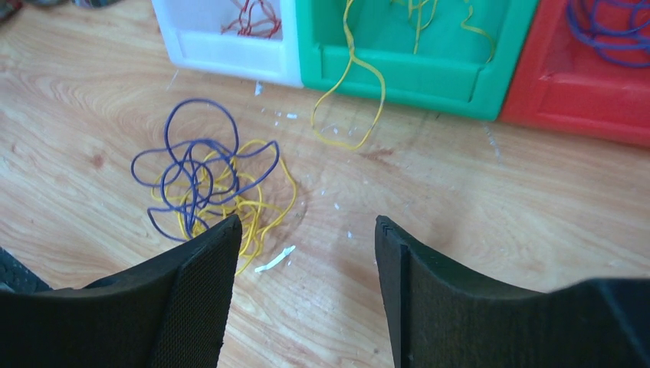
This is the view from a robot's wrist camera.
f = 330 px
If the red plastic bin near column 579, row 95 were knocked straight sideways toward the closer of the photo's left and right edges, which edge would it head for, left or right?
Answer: right
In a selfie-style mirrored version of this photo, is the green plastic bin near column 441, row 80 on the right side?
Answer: no
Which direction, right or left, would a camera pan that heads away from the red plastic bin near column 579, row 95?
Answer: left
